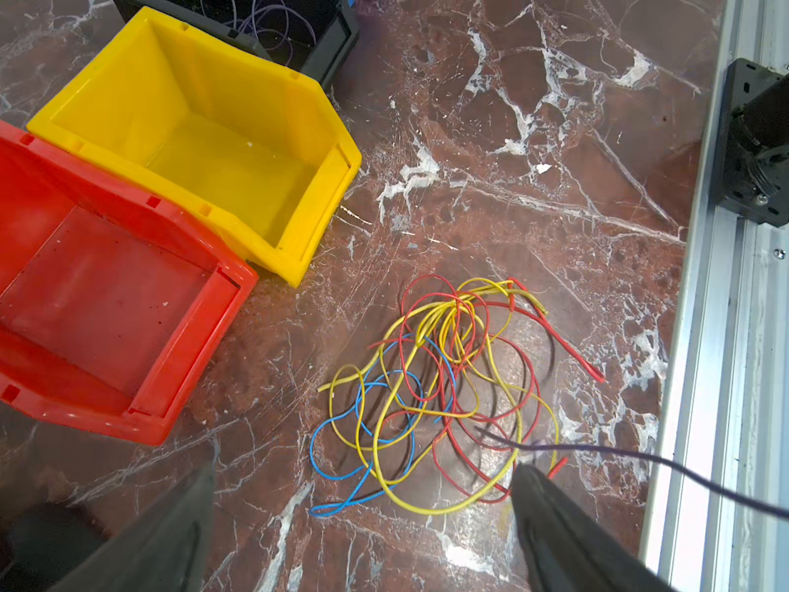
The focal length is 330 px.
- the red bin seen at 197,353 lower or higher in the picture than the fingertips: Higher.
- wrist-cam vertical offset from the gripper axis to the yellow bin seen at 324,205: 3.0 cm up.
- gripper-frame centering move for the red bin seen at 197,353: 10.7 cm left, 4.2 cm down.
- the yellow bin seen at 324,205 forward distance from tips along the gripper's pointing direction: 19.5 cm.
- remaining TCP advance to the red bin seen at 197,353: 11.5 cm.
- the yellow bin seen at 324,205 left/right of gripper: Left.
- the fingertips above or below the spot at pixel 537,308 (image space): Below.
